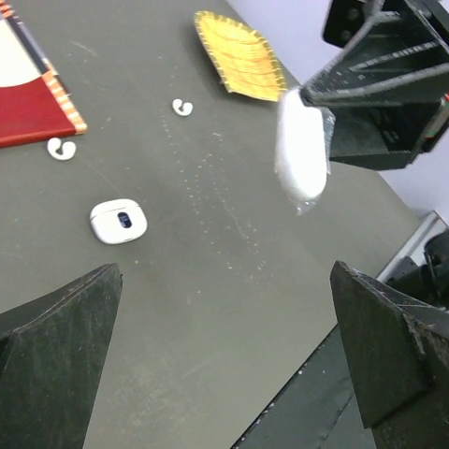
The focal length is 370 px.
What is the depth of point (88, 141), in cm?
42.4
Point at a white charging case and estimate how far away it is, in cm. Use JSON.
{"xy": [118, 220], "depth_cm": 36.1}
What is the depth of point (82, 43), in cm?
51.0
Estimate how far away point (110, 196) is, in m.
0.40
